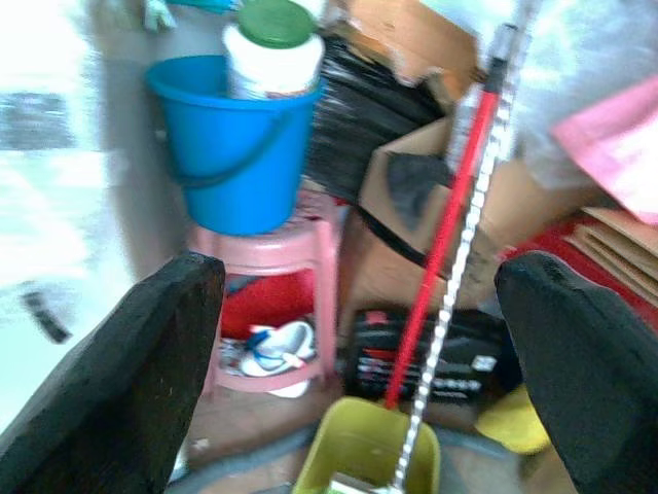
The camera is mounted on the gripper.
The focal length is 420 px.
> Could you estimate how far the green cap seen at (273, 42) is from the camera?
Approximately 0.562 meters
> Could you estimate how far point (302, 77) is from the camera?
Approximately 0.596 meters
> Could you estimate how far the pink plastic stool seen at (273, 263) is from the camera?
Approximately 0.751 meters
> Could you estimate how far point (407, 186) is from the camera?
Approximately 0.722 meters
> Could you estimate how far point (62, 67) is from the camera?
Approximately 0.350 meters
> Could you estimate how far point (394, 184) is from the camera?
Approximately 0.740 meters
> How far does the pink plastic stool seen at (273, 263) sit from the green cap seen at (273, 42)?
Approximately 0.363 meters
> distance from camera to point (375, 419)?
Approximately 0.842 meters
